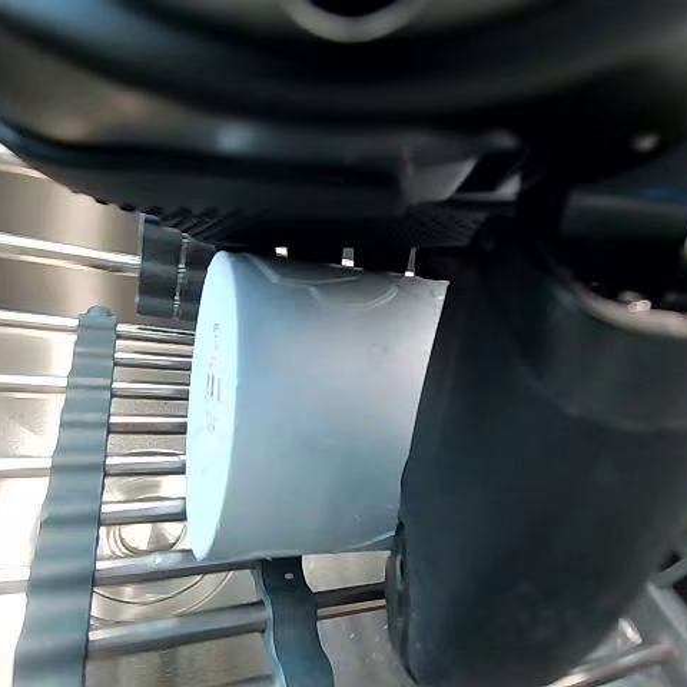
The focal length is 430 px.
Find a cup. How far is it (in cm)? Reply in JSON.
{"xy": [305, 408], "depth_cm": 7.8}
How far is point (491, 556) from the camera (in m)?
0.06
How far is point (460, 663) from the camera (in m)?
0.07
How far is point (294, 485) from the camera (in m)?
0.08
